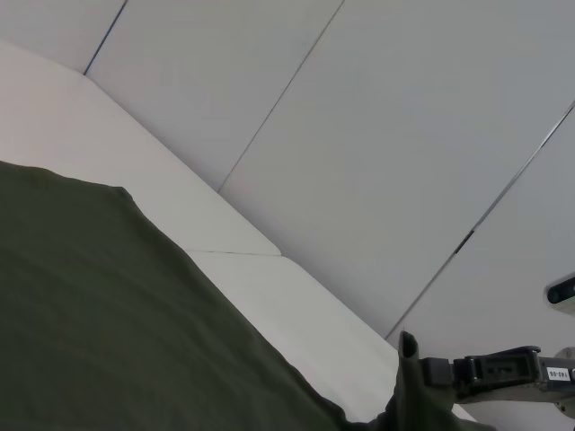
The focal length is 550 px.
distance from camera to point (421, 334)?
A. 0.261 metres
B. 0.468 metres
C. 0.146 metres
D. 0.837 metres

D.

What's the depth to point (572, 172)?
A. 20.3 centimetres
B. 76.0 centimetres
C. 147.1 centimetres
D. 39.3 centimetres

B.

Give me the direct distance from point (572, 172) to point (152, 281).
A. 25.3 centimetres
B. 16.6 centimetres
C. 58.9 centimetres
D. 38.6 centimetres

C.

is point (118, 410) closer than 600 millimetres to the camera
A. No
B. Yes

B.

